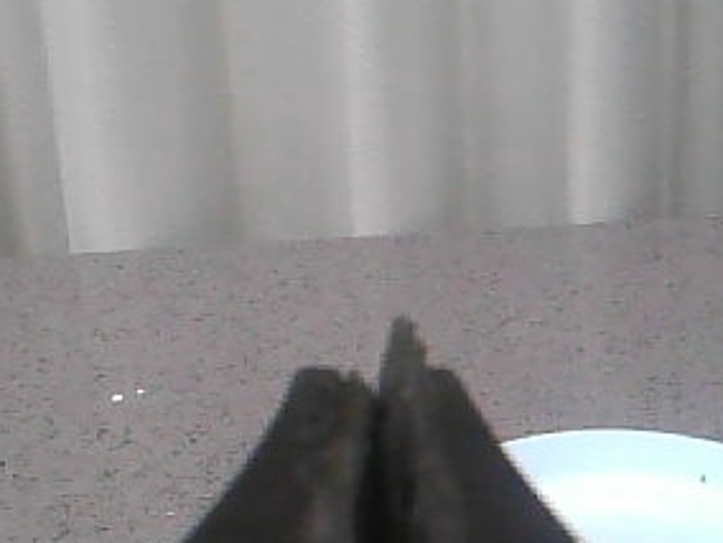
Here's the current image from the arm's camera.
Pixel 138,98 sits 0.729 m from the camera.
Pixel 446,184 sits 0.759 m from the camera.
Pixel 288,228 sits 0.774 m from the camera.
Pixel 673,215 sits 0.763 m from the camera.
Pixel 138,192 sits 0.750 m from the camera.
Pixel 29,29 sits 0.727 m from the camera.
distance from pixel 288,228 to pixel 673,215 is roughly 0.237 m
